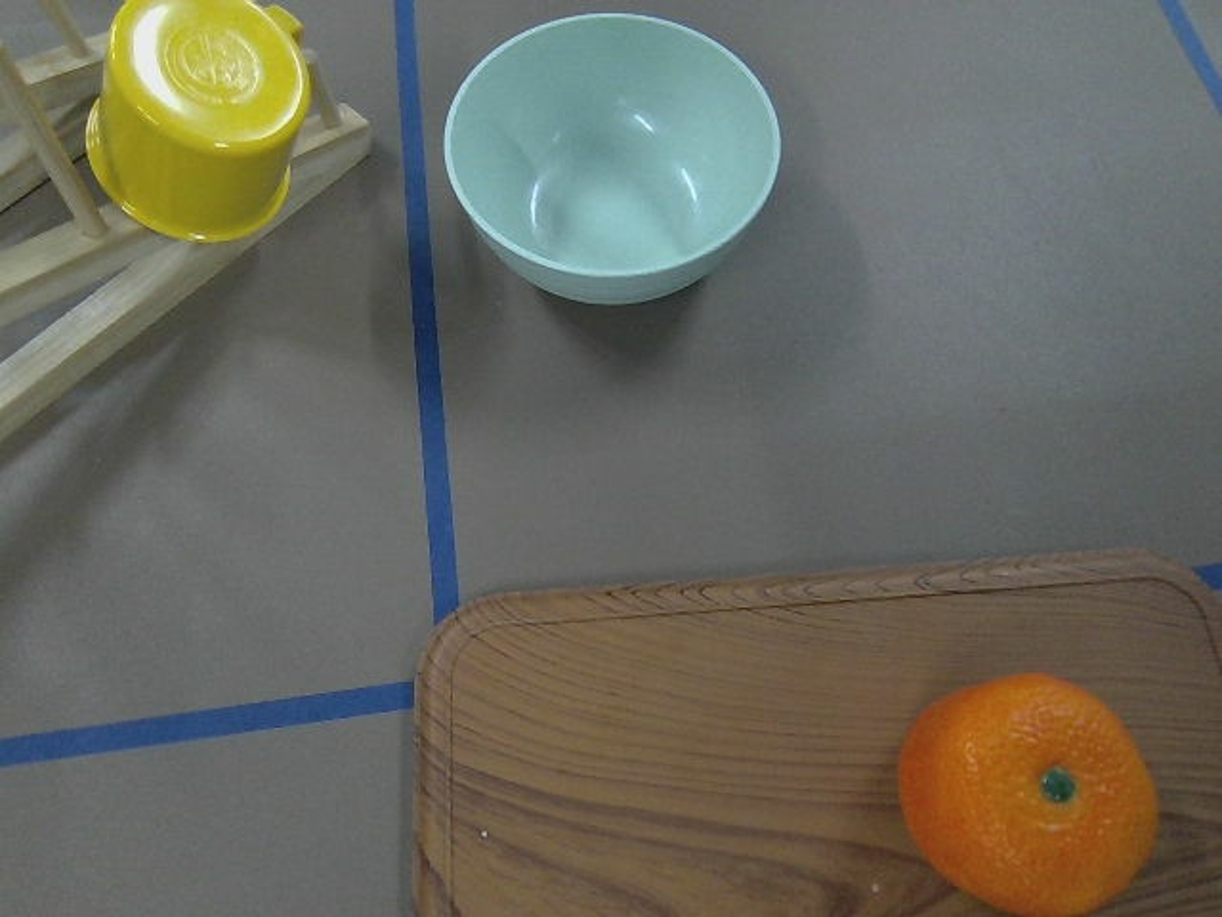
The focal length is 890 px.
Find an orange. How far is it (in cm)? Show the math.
Location: (1026, 791)
Endpoints: (920, 853), (1137, 745)
Apparent size = √((1137 - 920)² + (853 - 745)²) = 242 px
Actual size ≈ 7.2 cm
Depth = focal length · actual size / apparent size = 890 · 7.2 / 242 = 26.5 cm
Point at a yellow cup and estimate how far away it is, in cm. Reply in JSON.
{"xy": [191, 117], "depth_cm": 29.9}
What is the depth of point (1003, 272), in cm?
39.8
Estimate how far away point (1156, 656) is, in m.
0.316
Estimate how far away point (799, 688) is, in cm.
31.0
